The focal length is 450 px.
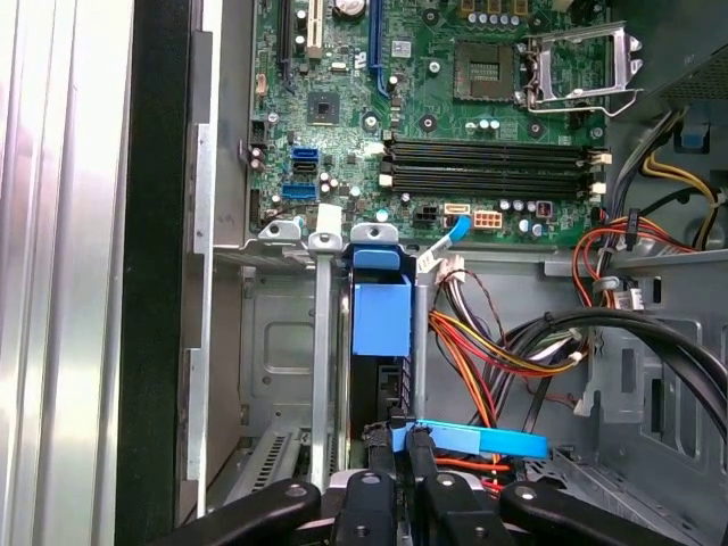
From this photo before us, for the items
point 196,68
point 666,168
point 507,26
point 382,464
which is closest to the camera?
point 382,464

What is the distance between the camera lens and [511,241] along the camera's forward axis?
12.46 inches

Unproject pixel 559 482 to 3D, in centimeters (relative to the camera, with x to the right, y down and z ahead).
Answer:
(12.4, 13.0, 28.3)

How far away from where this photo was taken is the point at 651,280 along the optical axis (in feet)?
0.877

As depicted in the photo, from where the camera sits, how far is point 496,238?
0.317 metres

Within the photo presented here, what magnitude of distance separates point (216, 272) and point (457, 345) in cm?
14.4

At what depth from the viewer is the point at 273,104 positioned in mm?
312

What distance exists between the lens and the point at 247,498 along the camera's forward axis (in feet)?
0.336

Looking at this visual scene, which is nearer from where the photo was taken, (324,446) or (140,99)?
(140,99)

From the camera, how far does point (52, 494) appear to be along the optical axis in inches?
12.55

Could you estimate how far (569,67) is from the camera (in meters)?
0.318

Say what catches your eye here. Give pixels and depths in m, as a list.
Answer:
- blue-railed dark grey disk (380, 342): 0.168 m

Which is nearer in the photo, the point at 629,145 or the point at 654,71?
the point at 654,71

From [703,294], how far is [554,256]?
0.354 ft

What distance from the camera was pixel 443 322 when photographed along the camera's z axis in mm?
272

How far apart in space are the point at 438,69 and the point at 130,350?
0.273 m

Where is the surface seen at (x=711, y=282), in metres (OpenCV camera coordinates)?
(0.173, 0.002, 0.221)

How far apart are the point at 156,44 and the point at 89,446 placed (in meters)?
0.292
